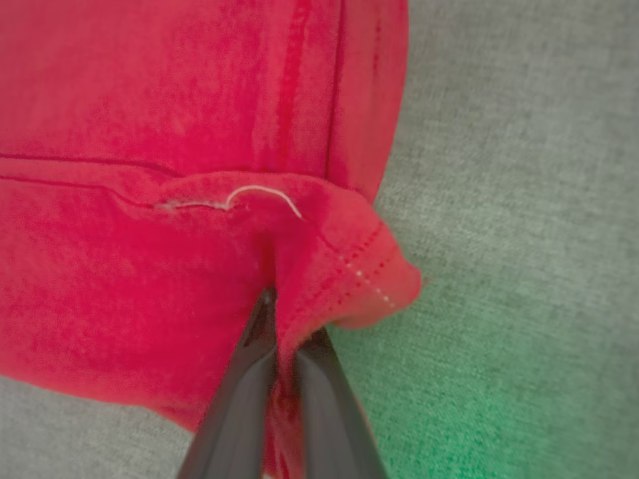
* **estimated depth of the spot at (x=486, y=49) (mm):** 87
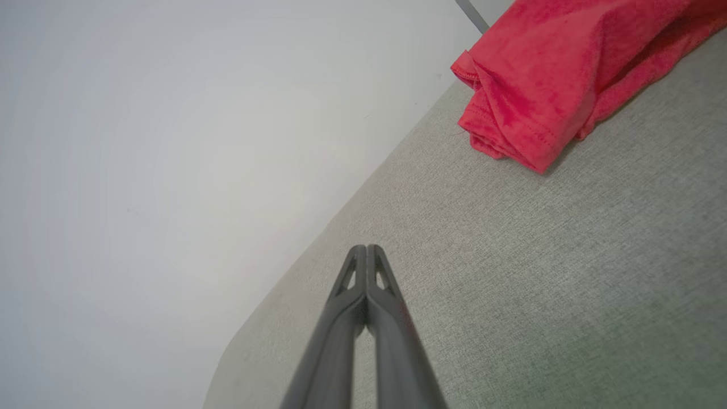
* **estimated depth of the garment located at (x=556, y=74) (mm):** 163
